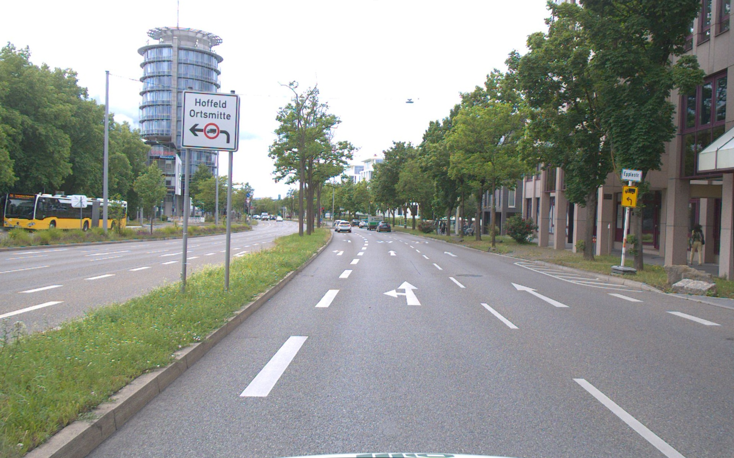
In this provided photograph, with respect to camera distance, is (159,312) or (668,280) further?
(668,280)

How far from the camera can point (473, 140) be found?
37.4 m

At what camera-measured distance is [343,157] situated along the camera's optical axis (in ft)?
207

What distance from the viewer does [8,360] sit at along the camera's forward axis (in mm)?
5455

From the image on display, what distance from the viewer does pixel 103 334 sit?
664 centimetres

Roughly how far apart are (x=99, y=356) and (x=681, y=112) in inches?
898

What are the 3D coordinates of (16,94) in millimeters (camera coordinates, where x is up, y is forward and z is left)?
(10951, 54225, 31320)

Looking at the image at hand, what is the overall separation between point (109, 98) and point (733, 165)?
38.1 metres

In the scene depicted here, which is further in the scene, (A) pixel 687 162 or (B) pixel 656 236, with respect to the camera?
(B) pixel 656 236

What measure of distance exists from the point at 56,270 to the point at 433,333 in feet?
47.3

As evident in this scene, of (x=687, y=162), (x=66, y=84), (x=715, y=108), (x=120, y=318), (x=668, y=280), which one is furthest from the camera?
(x=66, y=84)

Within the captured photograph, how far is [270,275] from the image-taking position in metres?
14.9

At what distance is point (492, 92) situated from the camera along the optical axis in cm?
4447

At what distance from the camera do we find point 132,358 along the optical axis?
5.85 metres

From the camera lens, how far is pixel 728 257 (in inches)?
771

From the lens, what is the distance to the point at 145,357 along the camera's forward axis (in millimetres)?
6041

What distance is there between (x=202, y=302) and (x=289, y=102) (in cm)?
3595

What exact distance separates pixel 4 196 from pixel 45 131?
6.43 metres

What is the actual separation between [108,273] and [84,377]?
1388 centimetres

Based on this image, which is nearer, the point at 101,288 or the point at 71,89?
the point at 101,288

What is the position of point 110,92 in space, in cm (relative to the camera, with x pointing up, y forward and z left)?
(872, 4228, 1801)

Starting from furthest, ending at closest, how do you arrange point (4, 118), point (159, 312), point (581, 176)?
point (4, 118) > point (581, 176) > point (159, 312)

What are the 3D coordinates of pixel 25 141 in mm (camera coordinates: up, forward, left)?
(7202, 55832, 31390)
